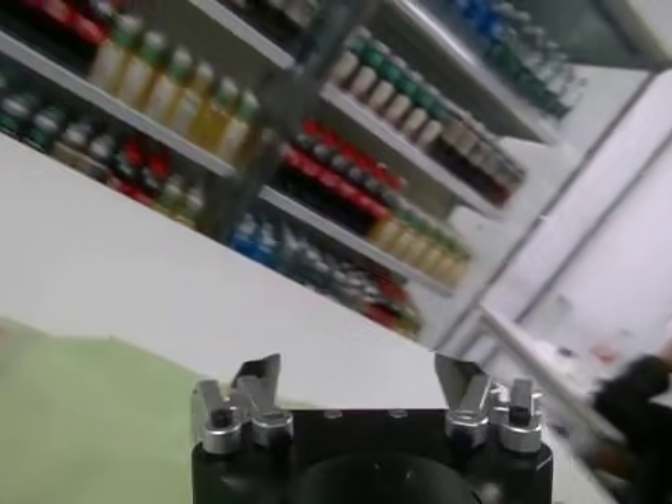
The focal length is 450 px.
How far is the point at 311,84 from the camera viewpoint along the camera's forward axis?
3.702 ft

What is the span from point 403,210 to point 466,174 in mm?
250

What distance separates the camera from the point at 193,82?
119.7 centimetres

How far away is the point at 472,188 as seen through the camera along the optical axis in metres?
1.522

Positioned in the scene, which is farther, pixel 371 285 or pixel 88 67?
pixel 371 285

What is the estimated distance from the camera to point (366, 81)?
1.293 metres

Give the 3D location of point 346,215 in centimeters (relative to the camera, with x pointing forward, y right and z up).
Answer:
(148.3, 3.6, 11.9)

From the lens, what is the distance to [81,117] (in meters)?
1.266

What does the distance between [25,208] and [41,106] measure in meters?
1.017

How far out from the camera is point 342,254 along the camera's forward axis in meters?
1.646

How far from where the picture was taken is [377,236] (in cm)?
150.0

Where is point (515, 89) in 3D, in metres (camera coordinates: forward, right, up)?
(1.402, 0.559, 0.504)

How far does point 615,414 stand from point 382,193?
91.2 centimetres

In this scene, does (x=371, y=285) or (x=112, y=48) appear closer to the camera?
(x=112, y=48)

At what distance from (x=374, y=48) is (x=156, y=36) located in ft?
1.888

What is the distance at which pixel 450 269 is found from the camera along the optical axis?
1.585m
